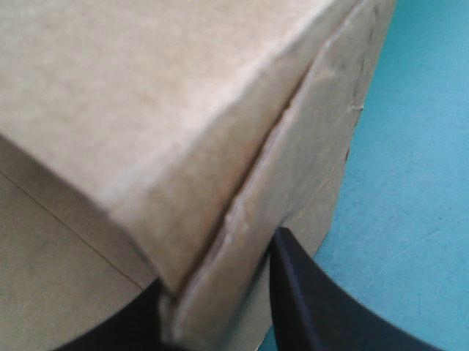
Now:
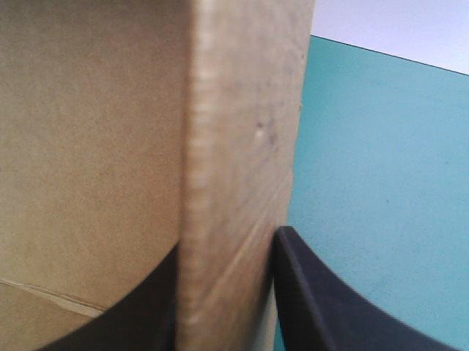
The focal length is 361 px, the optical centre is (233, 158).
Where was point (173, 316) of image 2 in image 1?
on the gripper
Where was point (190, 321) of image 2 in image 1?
moved
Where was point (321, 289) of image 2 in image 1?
on the gripper
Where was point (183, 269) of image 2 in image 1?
on the gripper
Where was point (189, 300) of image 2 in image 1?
moved
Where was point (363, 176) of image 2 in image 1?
out of view
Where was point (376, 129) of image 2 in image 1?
out of view
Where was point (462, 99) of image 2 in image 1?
out of view
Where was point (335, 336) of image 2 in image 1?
on the gripper
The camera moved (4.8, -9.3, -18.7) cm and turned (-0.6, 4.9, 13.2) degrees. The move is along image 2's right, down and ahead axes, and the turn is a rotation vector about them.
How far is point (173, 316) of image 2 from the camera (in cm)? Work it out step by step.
In image 1: it moves with the camera, so can't triangulate
Depth ≈ 7.1 cm
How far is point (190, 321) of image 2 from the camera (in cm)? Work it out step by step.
In image 1: it moved, so can't triangulate
Depth ≈ 7.1 cm
